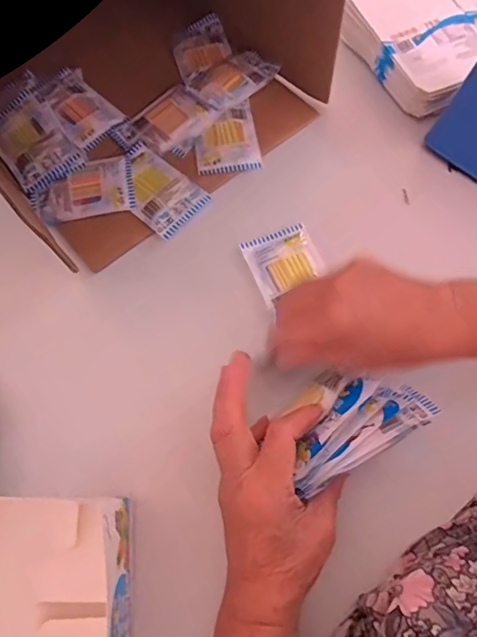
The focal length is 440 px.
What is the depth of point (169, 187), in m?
0.435
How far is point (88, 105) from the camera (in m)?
0.463
